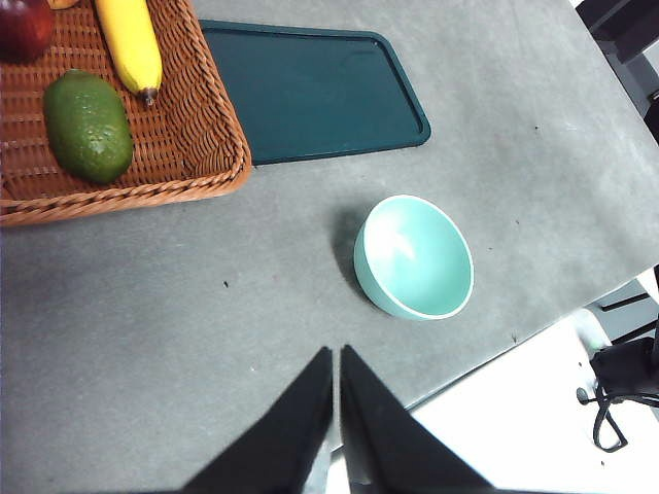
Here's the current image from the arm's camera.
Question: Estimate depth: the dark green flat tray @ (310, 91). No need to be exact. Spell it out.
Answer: fifty-one centimetres

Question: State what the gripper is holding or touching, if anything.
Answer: Nothing; it is empty.

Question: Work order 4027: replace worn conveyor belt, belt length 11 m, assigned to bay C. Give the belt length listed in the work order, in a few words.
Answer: 11 m

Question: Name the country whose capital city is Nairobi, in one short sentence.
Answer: Nairobi is the capital of Kenya.

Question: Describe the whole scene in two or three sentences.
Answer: A grey tabletop is seen from above, with a brown woven basket at the upper left holding a banana, a dark green avocado-like item and a dark red rounded item. A dark, flat tray lies beside the basket, and a pale turquoise bowl sits nearer the right edge of the table. Dark gripper fingers show at the bottom, and some black equipment is visible past the table edge on the right.

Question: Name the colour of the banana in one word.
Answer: Yellow

